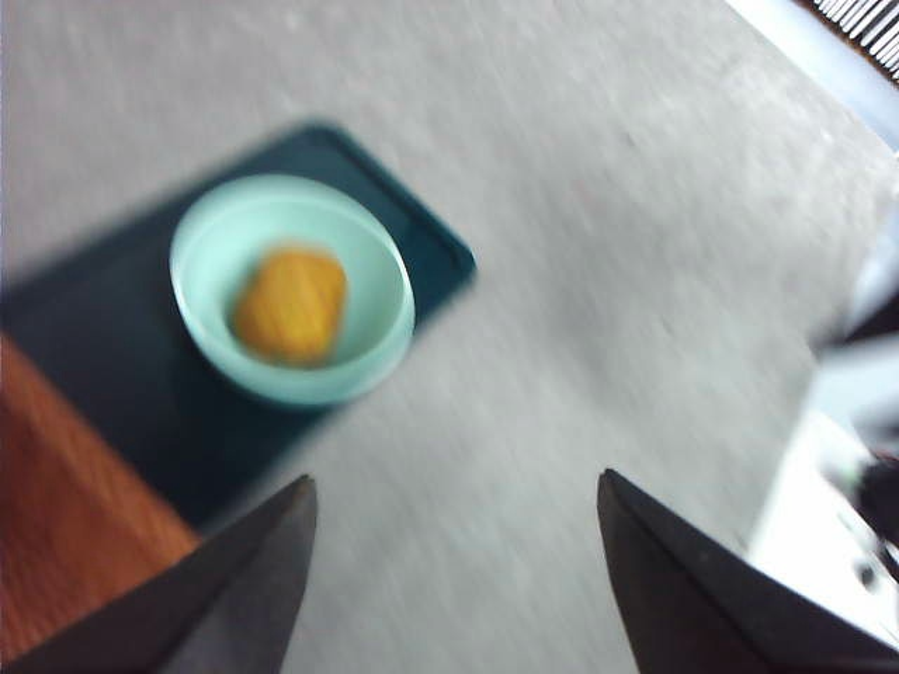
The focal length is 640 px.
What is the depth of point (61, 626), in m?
0.272
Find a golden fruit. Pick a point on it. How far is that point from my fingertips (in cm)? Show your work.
Where the fingertips would meet: at (465, 490), depth ≈ 12.3 cm
Golden fruit: at (290, 305), depth ≈ 34.6 cm
Forward = object depth - fingertip depth = 34.6 - 12.3 = 22.3 cm
Right of the fingertips ≈ -9.3 cm
Down from the fingertips ≈ -4.7 cm
Distance = sqrt(forward^2 + right^2 + down^2) = sqrt(22.3^2 + (-9.3)^2 + (-4.7)^2) = 24.6 cm
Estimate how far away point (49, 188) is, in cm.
37.0
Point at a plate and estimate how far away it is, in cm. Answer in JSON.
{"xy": [84, 322], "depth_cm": 33.9}
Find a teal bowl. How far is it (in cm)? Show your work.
Location: (212, 238)
Edges: (190, 334), (395, 246)
Size in the image = sqrt((395 - 190)^2 + (334 - 246)^2) = 223 px
Actual size ≈ 12.4 cm
Depth = focal length * actual size / size in the image = 640 * 12.4 / 223 = 35.6 cm
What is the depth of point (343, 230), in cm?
38.3
